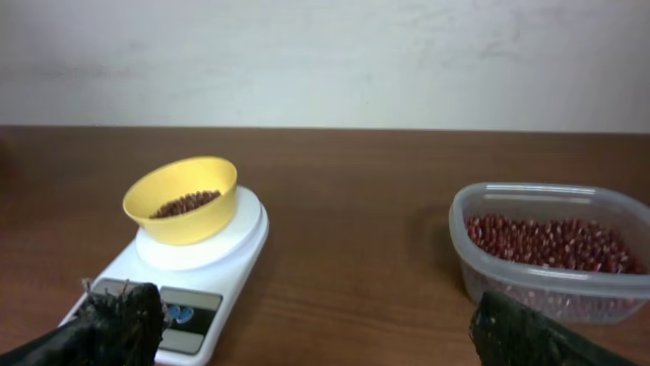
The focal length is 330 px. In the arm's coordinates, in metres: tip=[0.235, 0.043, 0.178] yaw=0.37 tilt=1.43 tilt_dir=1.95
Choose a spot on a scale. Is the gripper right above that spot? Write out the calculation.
Scale: pixel (199, 270)
Where the gripper would land: below the image
Offset right in the image ≈ -0.141 m
Offset up in the image ≈ 0.170 m
Image right, in the arm's axes = (cos(yaw), sin(yaw)) = (cos(0.37), sin(0.37)) = (0.932, 0.362)
Image up, in the arm's axes = (-sin(yaw), cos(yaw)) = (-0.362, 0.932)
Move = offset right * image right + offset up * image up = -0.141 * (0.932, 0.362) + 0.170 * (-0.362, 0.932) = (-0.193, 0.107) m
Target = tip + move = (0.235, 0.043) + (-0.193, 0.107) = (0.042, 0.150) m
Length of the move = sqrt((-0.193)^2 + 0.107^2) = 0.221 m
Lined up (within 0.02 m)? 0.221 >= 0.02, so no
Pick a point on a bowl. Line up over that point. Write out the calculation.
Bowl: pixel (204, 173)
Where the gripper would land: below the image
Offset right in the image ≈ -0.161 m
Offset up in the image ≈ 0.289 m
Image right, in the arm's axes = (cos(yaw), sin(yaw)) = (cos(0.37), sin(0.37)) = (0.932, 0.362)
Image up, in the arm's axes = (-sin(yaw), cos(yaw)) = (-0.362, 0.932)
Move = offset right * image right + offset up * image up = -0.161 * (0.932, 0.362) + 0.289 * (-0.362, 0.932) = (-0.255, 0.211) m
Target = tip + move = (0.235, 0.043) + (-0.255, 0.211) = (-0.020, 0.254) m
Length of the move = sqrt((-0.255)^2 + 0.211^2) = 0.331 m
Lined up already (within 0.02 m)? 0.331 >= 0.02, so no
